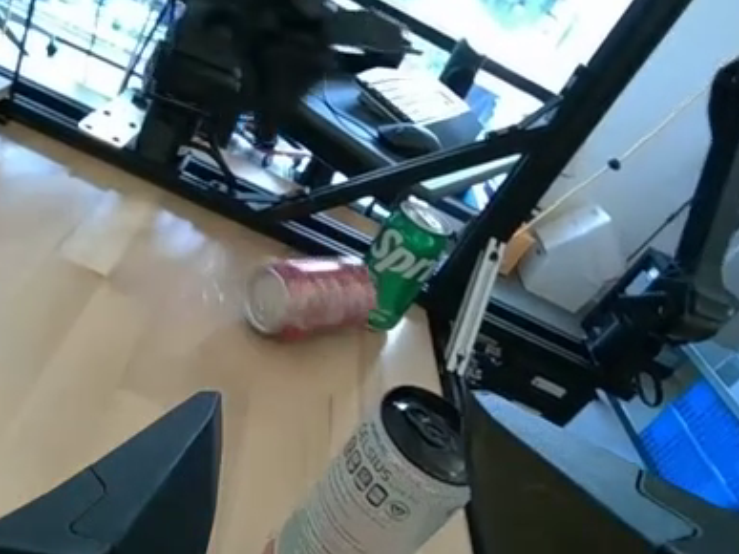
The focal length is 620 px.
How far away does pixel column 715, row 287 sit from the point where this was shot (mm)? Its depth is about 739 mm.
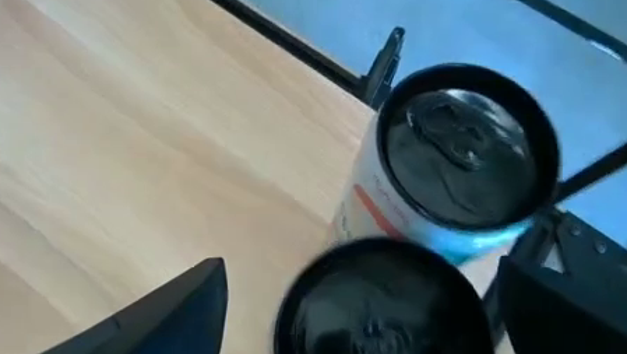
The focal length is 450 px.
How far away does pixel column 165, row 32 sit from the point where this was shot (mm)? Its depth is about 330 mm.
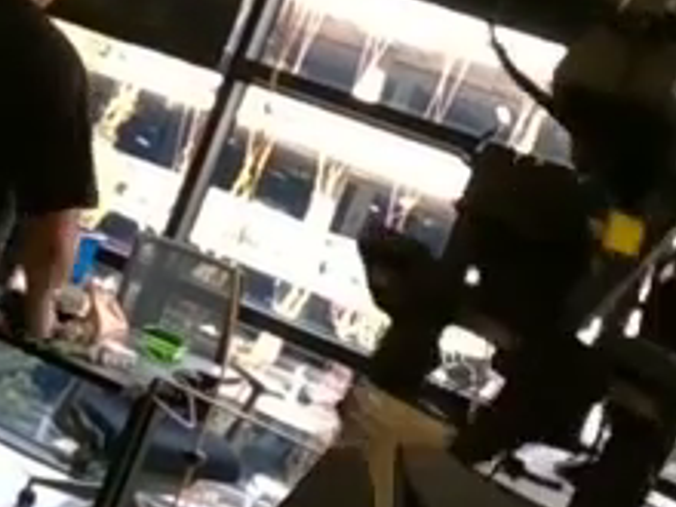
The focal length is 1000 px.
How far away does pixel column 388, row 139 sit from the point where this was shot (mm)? Its depth is about 3611 mm.
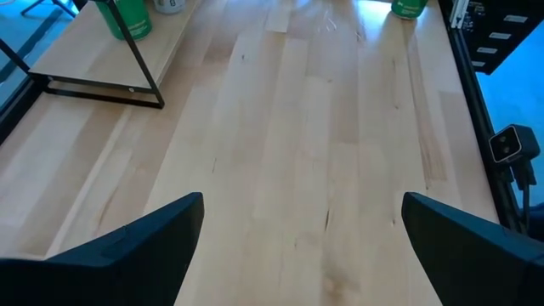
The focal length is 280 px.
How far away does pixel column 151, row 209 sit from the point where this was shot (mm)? Its depth is about 361 mm.
